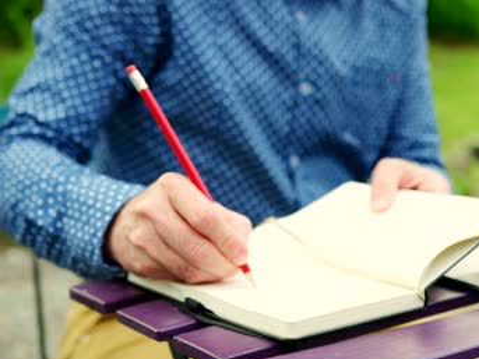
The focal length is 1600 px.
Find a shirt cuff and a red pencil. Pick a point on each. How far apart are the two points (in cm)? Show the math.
Shirt cuff: pixel (99, 228), depth ≈ 115.8 cm
Red pencil: pixel (172, 140), depth ≈ 109.9 cm
Offset in the image plane ≈ 8.5 cm
Depth offset = 115.8 − 109.9 = 5.9 cm
Straight-line distance = √(offset in the image plane² + depth offset²) = √(8.5² + 5.9²) = 10.3 cm
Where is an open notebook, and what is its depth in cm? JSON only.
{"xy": [347, 260], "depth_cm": 111.0}
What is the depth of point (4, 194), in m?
1.21
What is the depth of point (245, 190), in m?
1.38
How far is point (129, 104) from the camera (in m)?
1.34
